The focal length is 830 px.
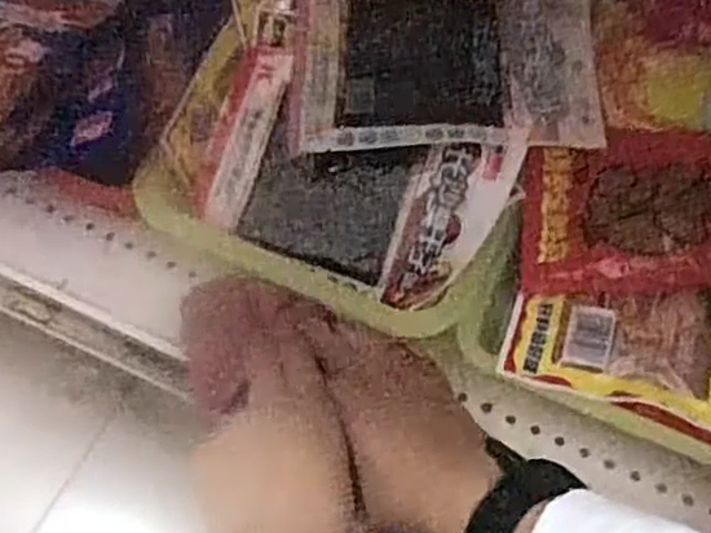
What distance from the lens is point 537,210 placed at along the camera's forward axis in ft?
1.494

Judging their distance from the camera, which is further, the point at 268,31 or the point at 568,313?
the point at 268,31

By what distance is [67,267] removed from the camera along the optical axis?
1.659 feet

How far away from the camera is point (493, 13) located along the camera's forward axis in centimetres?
49.2

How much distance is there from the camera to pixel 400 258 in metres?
0.464

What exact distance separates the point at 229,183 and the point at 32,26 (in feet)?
0.481

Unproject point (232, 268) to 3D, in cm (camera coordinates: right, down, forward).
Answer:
(-7.2, 0.1, 48.6)

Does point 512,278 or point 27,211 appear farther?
point 27,211

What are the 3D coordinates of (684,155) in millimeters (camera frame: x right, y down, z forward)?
(188, -63, 465)

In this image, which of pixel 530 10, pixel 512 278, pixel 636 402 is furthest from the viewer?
pixel 530 10

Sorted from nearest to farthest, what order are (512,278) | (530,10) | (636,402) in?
(636,402), (512,278), (530,10)

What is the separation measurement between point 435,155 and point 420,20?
3.62 inches

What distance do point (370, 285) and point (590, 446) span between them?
0.496 ft

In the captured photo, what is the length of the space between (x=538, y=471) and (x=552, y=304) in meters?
0.100

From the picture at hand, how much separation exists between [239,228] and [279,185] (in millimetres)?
34

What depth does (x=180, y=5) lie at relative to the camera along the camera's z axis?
0.496m

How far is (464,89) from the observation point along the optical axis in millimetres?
470

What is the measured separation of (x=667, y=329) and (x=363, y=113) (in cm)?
20.1

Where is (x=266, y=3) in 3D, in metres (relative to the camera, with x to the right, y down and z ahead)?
(-0.053, -0.158, 0.499)

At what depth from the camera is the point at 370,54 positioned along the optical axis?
488 millimetres

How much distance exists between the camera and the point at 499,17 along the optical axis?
1.610 ft

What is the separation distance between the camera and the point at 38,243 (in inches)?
20.24
